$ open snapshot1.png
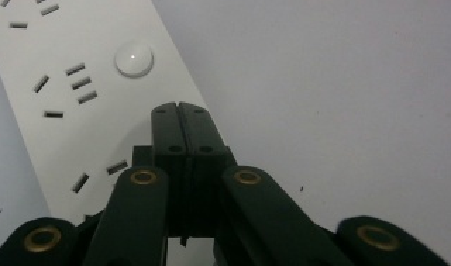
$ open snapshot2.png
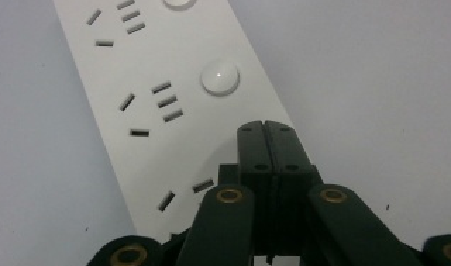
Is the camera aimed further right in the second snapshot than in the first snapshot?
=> no
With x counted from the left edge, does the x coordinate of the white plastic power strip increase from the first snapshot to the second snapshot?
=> yes
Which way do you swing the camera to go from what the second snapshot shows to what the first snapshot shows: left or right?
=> right
